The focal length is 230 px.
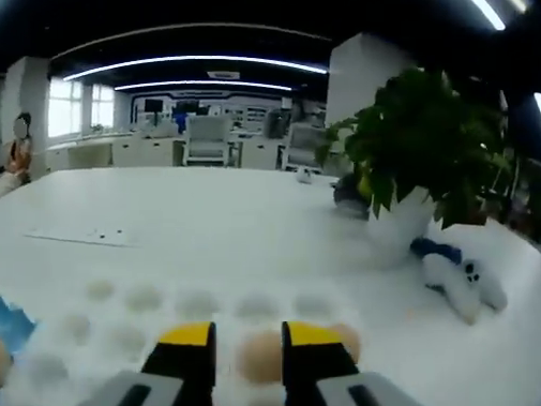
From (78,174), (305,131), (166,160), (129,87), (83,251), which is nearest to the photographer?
(83,251)

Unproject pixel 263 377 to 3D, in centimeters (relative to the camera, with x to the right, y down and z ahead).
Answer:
(-0.2, 11.1, 11.2)

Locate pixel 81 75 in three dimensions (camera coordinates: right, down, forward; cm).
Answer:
(-454.0, -335.6, 342.4)

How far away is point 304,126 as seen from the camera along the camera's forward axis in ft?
8.346

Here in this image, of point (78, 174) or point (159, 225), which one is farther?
point (78, 174)

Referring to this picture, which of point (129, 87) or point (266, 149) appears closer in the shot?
point (266, 149)

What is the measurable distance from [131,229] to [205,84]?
20.960 ft

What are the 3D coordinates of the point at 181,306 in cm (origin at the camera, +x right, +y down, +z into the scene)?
(-8.6, 10.1, 19.1)

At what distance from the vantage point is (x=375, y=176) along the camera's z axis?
0.324 m

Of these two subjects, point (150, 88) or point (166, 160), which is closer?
point (166, 160)

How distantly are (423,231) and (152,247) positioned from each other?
0.491 meters

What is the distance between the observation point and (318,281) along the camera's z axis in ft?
0.896

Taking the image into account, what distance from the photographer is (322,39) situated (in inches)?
117.00

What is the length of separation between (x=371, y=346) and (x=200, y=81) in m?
6.660

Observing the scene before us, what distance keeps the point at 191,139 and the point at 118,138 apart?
0.951 metres

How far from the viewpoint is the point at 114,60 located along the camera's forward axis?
3.368 m

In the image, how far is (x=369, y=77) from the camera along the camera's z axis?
242.5 cm

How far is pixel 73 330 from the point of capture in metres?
0.117

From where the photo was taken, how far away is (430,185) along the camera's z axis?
0.289 m

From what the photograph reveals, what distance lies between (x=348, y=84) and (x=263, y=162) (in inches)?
69.68

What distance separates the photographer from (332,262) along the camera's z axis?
321 mm

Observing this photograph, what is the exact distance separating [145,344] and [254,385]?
0.097 metres

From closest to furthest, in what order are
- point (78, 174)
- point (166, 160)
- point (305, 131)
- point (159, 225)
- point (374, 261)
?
point (374, 261) → point (159, 225) → point (78, 174) → point (166, 160) → point (305, 131)
